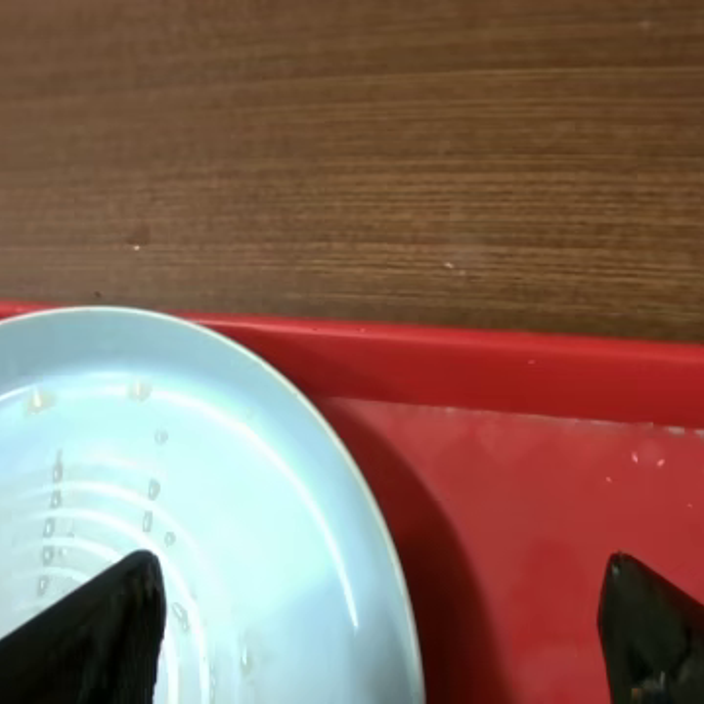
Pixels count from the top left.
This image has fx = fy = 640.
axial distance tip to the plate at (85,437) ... 7.1 centimeters
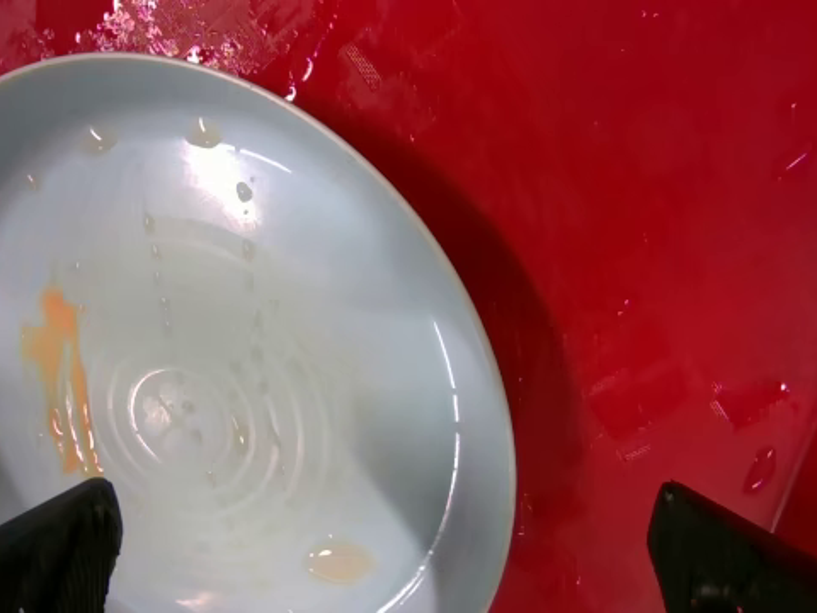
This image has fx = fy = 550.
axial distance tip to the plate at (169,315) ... 6.3 centimeters
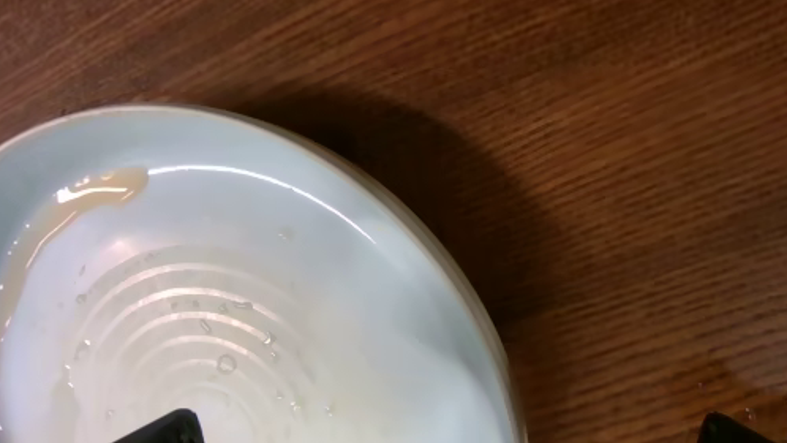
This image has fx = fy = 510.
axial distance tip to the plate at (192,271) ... 6.0 centimeters
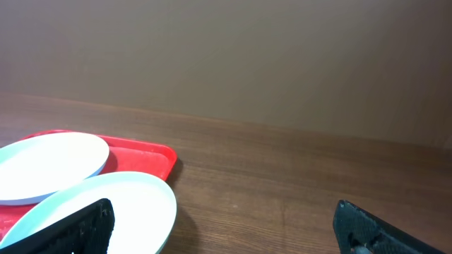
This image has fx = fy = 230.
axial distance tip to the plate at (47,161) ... 25.7 centimeters
